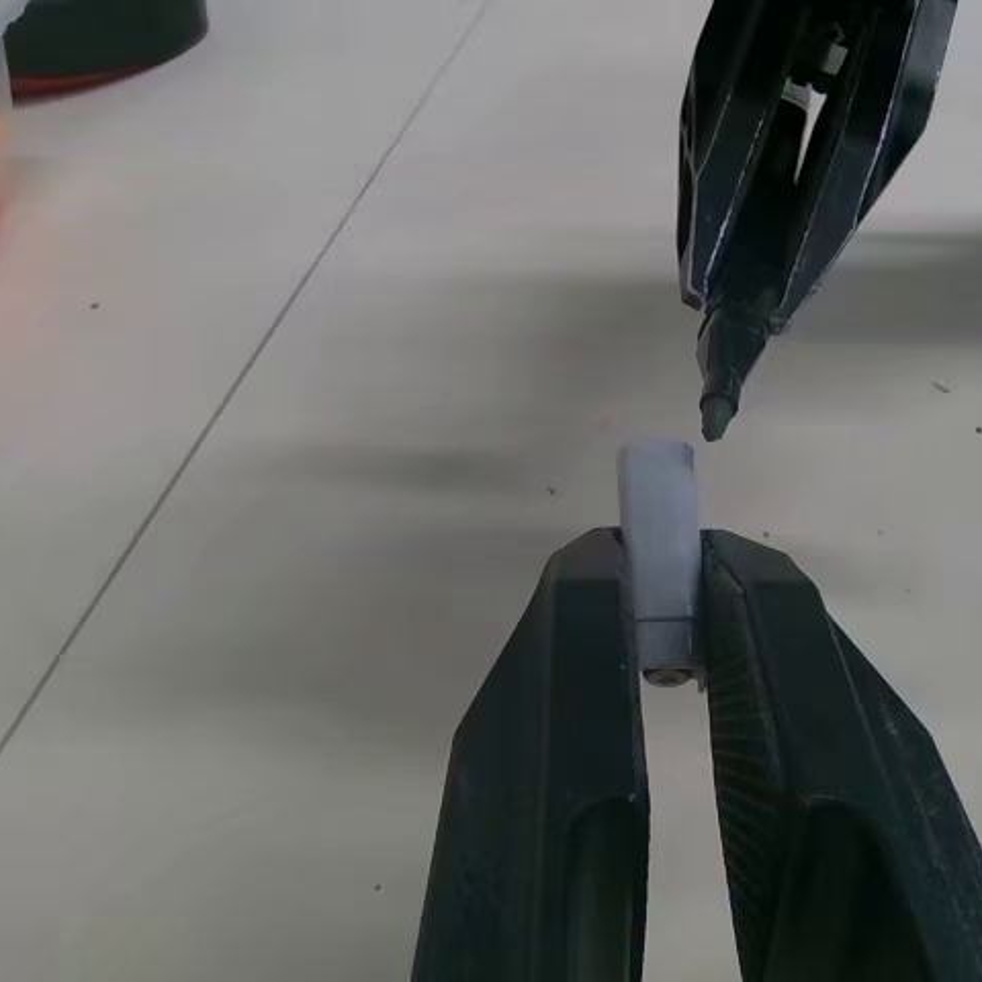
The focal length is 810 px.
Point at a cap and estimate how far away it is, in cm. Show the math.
Position in the image: (659, 553)
Opposite edges: (653, 440), (672, 685)
Apparent size = √((672 - 653)² + (685 - 440)²) = 246 px
True size ≈ 2.9 cm
Depth = focal length · true size / apparent size = 810 · 2.9 / 246 = 9.5 cm
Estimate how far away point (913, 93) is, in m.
0.109
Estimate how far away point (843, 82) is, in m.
0.109
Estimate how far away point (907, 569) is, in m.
0.186
